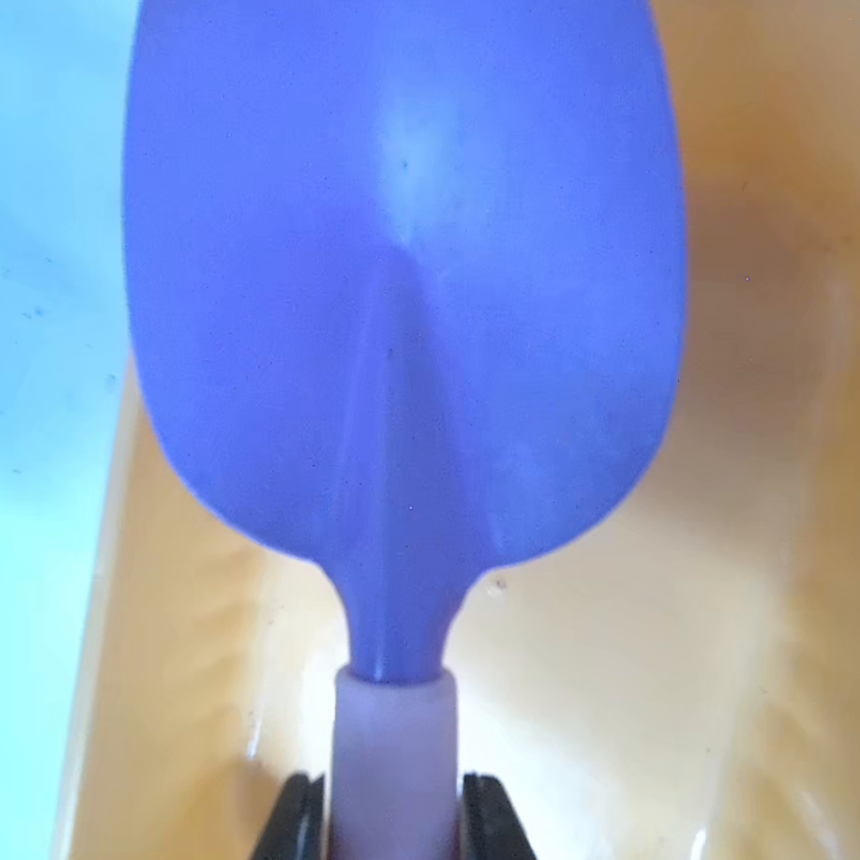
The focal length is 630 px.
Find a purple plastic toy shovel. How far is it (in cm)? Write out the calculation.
Pixel: (402, 166)
Endpoints: (128, 287), (682, 287)
Size in pixels = 682 - 128 = 554 px
Actual size: about 7.4 cm
Depth = focal length * actual size / size in pixels = 630 * 7.4 / 554 = 8.4 cm
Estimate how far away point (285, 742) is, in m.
0.19
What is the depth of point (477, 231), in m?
0.08
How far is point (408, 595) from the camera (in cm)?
8.1
